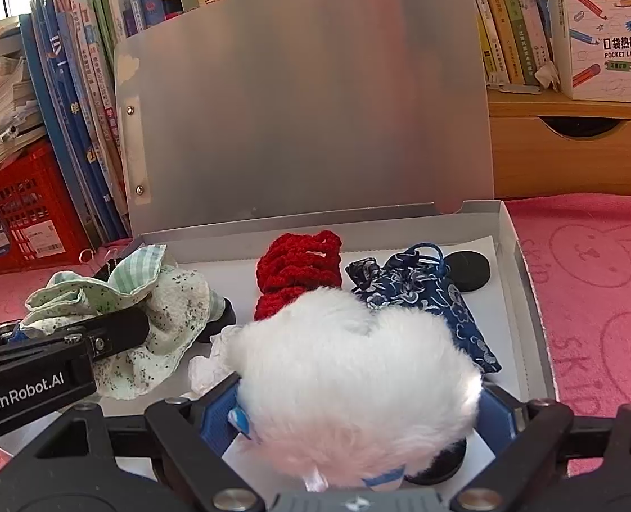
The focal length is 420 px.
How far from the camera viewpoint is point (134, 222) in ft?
1.197

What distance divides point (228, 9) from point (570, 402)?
1.178 ft

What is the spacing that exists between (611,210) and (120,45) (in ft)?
1.482

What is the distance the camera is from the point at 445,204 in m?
0.282

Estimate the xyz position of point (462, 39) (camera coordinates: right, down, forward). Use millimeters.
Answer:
(97, -152, 250)

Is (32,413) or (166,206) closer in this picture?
(32,413)

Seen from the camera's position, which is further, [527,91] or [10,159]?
[10,159]

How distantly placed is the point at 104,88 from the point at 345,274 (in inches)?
11.60

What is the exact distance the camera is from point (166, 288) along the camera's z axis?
0.219 m

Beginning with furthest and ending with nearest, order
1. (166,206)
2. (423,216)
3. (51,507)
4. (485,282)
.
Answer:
(166,206) > (423,216) > (485,282) > (51,507)

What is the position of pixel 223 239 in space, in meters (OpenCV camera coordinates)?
(-0.072, -0.013, 0.324)

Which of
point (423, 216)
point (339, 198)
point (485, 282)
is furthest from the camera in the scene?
point (339, 198)

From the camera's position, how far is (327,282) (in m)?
0.225

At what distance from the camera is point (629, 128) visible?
0.253 meters

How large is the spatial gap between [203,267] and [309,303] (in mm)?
211

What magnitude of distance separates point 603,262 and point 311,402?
0.236m

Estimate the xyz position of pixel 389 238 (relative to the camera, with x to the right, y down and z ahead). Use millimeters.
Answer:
(52, -12, 290)

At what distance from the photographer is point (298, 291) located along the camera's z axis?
211mm

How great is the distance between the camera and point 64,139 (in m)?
0.363

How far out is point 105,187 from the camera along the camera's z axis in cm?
39.1

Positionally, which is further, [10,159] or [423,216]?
[10,159]

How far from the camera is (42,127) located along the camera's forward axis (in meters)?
0.354
